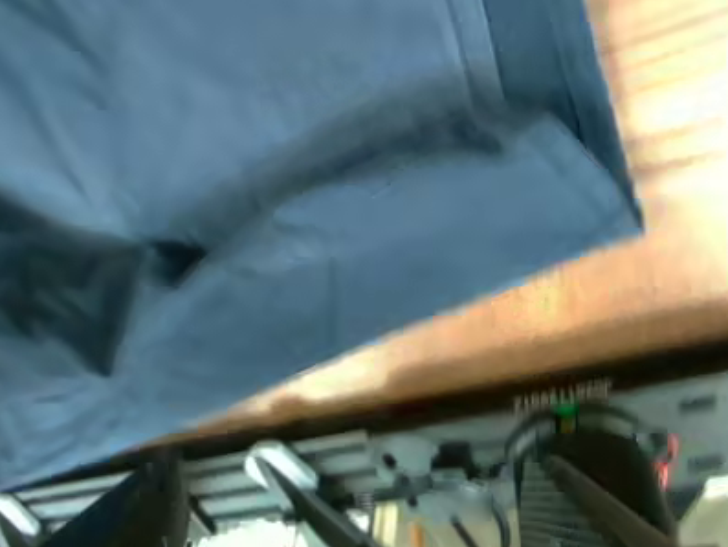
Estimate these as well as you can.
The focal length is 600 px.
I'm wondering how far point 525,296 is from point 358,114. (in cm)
My estimate is 11.2 cm.

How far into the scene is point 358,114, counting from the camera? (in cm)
The camera is 23.7 cm from point 358,114.

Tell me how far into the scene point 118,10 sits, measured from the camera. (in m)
That's 0.226 m.

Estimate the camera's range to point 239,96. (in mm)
I'd estimate 239 mm.

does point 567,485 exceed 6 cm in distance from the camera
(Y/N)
Y.

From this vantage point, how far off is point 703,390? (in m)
Close to 0.255 m.

